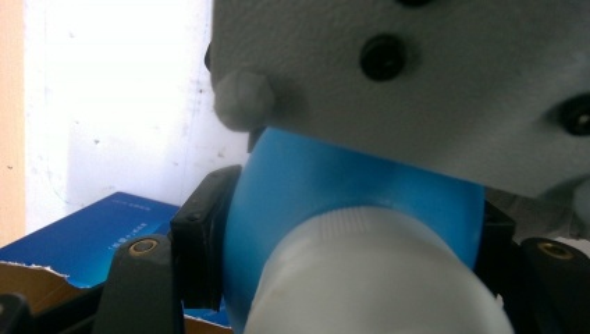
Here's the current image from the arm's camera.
Which is more close to camera, the surface at (78, 252) or the surface at (411, 203)?
The surface at (411, 203).
Checking: how far is the surface at (6, 159) from my camera right now?
39.0 cm.
Less than 21 cm between the lens and the surface at (70, 142)?
No.
Need to know if the surface at (63, 125) is further from the camera than the surface at (523, 157).
Yes.
Less than 16 cm from the camera: is that where the surface at (85, 34) is?
No.
How far is the surface at (85, 34) away from the surface at (6, 159)?
20.5 cm.
